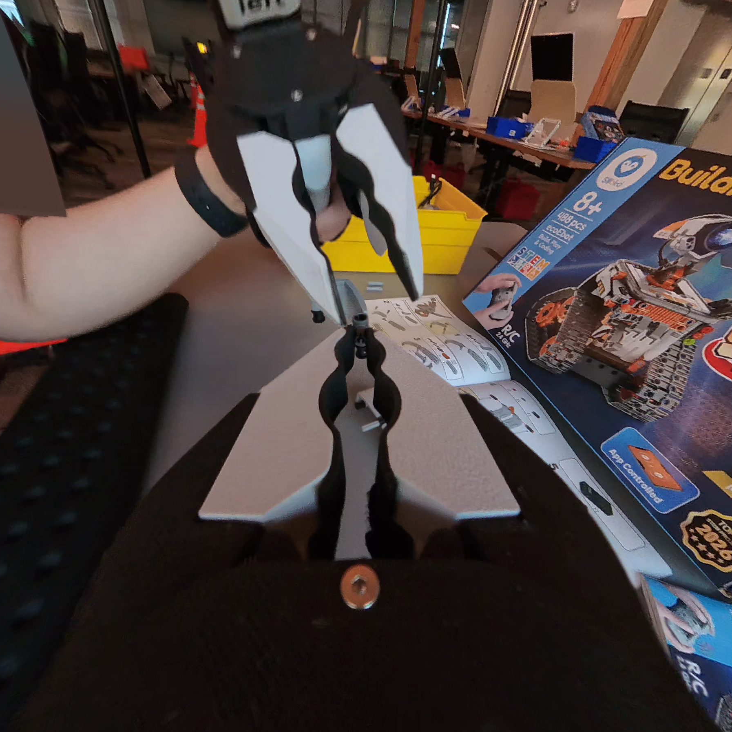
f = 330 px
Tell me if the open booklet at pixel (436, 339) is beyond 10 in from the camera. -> yes
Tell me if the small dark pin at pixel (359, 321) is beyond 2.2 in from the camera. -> yes
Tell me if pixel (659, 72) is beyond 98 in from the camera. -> yes
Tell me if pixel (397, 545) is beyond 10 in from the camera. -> no
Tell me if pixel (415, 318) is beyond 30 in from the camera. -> no
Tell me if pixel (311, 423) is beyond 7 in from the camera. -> no
